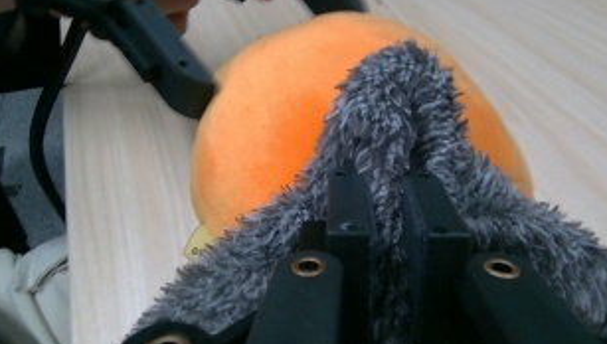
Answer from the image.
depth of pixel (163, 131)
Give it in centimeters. 28.1cm
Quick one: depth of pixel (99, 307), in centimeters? 20.2cm
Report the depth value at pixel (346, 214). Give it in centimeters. 7.6cm
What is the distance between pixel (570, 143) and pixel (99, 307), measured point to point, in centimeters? 25.9cm
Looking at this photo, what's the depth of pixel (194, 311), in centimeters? 8.5cm
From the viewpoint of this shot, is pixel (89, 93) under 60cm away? yes
